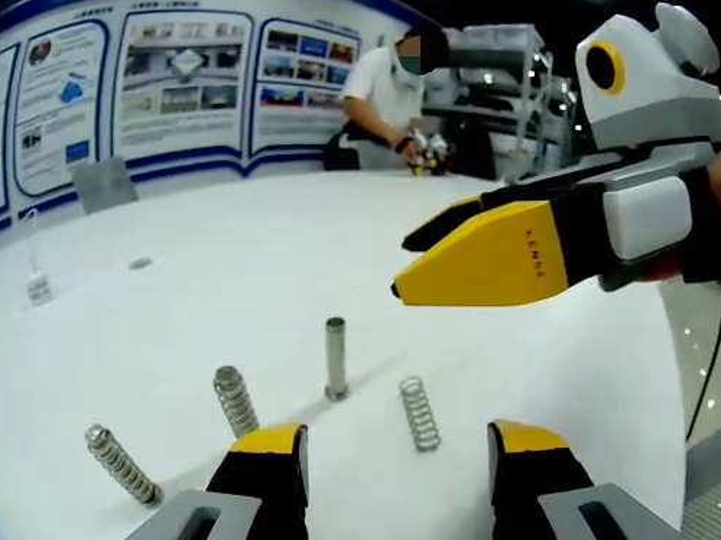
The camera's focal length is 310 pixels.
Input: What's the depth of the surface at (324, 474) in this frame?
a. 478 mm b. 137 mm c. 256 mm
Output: b. 137 mm
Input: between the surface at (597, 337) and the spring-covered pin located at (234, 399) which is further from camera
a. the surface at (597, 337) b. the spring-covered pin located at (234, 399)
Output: a. the surface at (597, 337)
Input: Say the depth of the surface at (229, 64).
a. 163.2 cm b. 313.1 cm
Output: a. 163.2 cm
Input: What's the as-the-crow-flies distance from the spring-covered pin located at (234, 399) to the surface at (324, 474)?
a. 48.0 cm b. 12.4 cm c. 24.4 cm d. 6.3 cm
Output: d. 6.3 cm
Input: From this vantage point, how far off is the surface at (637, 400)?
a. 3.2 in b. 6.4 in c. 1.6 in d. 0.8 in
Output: b. 6.4 in
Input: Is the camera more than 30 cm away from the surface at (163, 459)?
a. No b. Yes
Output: a. No
